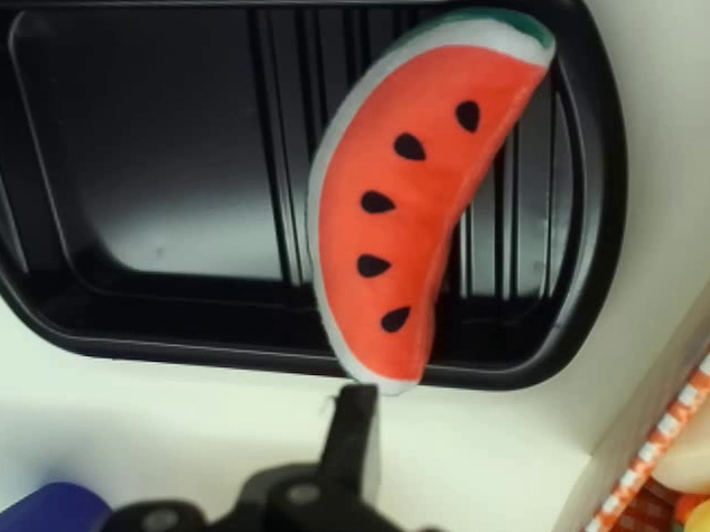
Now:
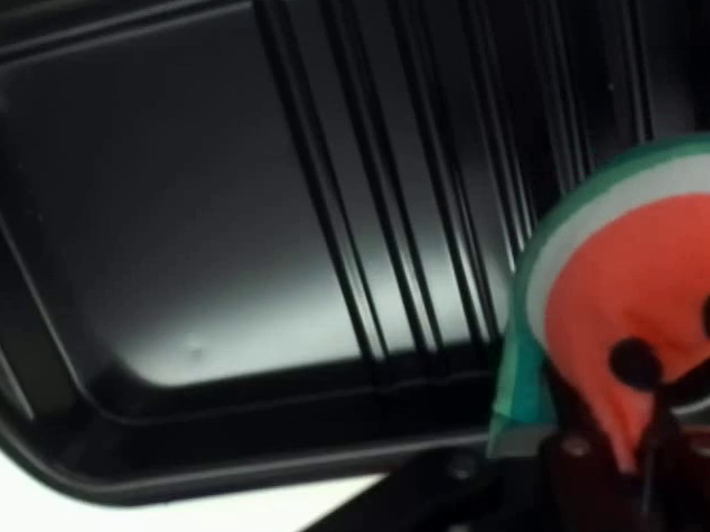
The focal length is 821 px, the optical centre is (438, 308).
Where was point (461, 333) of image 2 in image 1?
hidden
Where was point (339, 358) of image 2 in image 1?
[265, 278]
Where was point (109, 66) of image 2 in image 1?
[132, 24]
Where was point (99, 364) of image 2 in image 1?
[84, 242]
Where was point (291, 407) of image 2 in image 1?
[223, 307]
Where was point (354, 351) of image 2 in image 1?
[277, 275]
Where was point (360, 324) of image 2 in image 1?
[285, 255]
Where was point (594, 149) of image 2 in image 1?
hidden
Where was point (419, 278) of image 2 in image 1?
hidden
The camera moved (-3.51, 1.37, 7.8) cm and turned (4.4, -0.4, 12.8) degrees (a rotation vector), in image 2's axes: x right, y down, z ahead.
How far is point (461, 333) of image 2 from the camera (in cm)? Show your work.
In image 1: hidden, so can't triangulate
Depth by eye ≈ 25.1 cm
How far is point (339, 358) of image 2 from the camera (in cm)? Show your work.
In image 1: (265, 278)
Lens distortion: small
Corrected for the turn = (265, 278) rotated by (-4.4, 0.4, -12.8) degrees = (275, 379)
Disparity in x = 275 - 339 = -64 px
Pixels from centre = 275 - 438 = -163 px
Depth = (focal length × move right - pixels from centre × move ahead) / disparity = (821 × (-3.51) - (-163) × 7.8) / (-64) = (-2881.71 - (-1271.4)) / (-64) = -1610.31 / (-64) = 25.2 cm
